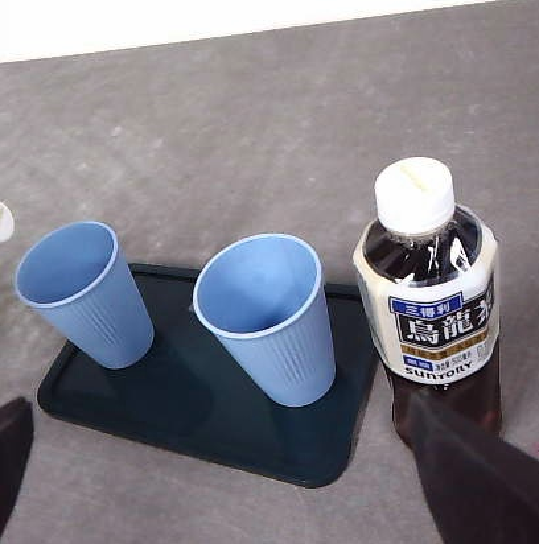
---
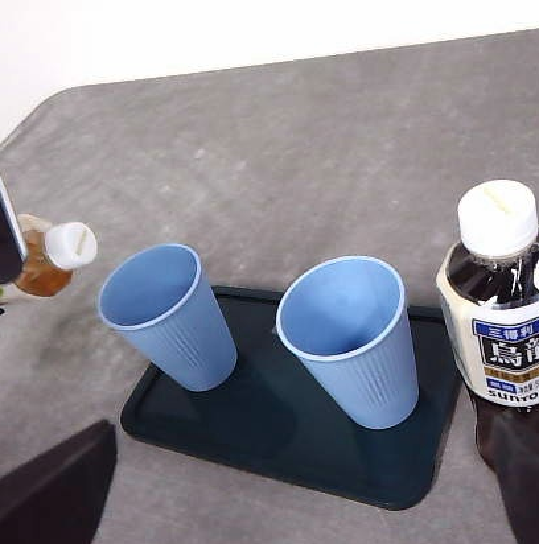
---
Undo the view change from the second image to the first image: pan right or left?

left

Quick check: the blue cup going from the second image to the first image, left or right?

left

